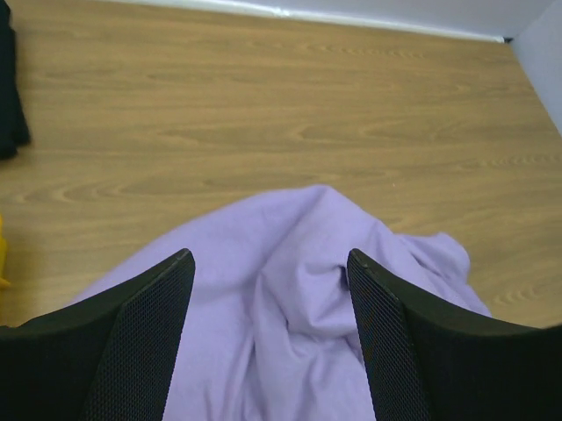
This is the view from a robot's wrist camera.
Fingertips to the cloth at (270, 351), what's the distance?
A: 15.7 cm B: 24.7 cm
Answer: B
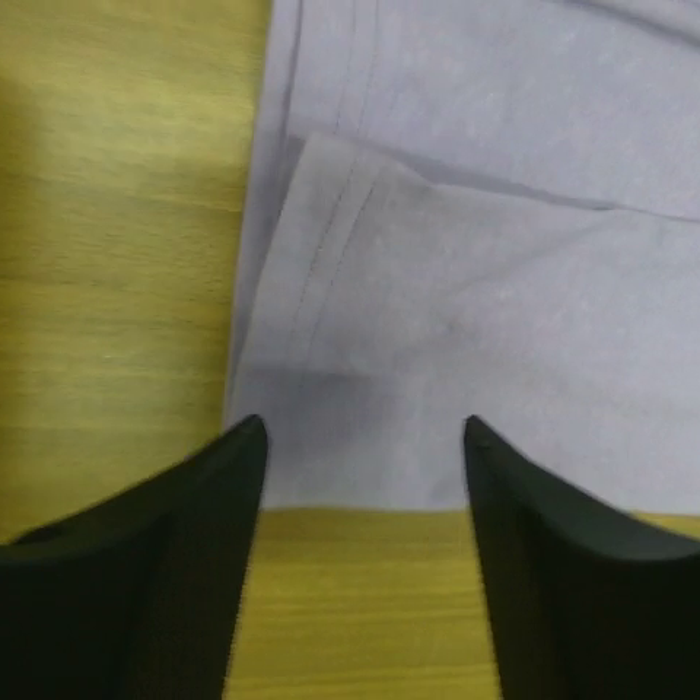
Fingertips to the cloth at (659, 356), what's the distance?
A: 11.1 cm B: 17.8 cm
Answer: A
